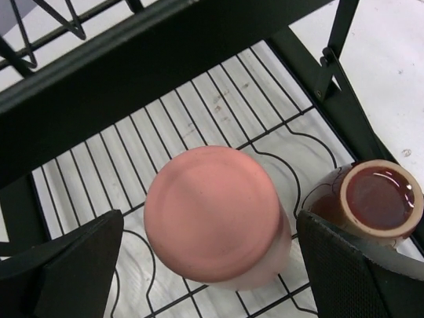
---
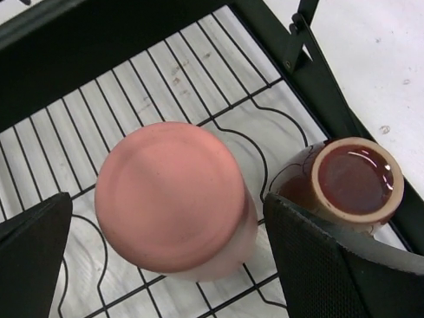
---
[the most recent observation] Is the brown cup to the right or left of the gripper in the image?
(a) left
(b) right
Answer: b
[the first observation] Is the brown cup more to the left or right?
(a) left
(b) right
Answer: b
